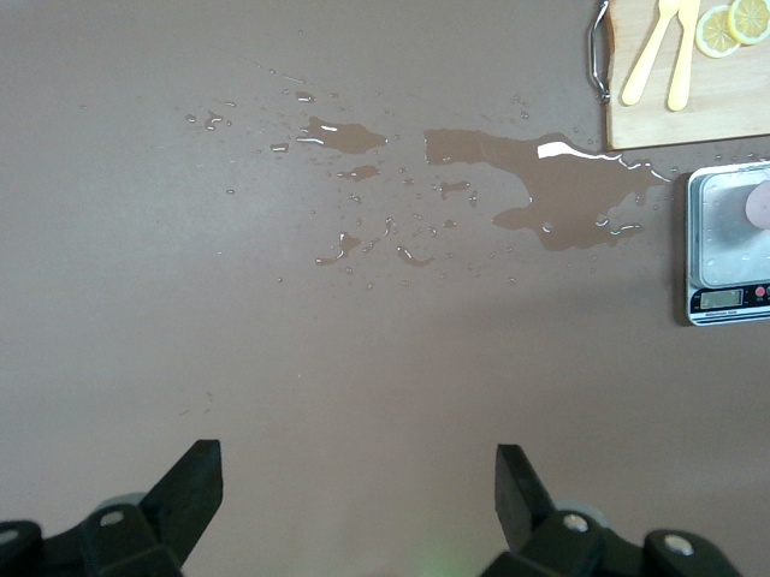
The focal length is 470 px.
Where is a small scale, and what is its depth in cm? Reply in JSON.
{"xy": [728, 197], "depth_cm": 56.4}
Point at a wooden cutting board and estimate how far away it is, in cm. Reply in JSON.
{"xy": [728, 107], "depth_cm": 56.8}
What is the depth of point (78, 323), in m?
0.622
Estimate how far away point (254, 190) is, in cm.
59.6
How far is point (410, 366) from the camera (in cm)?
63.8
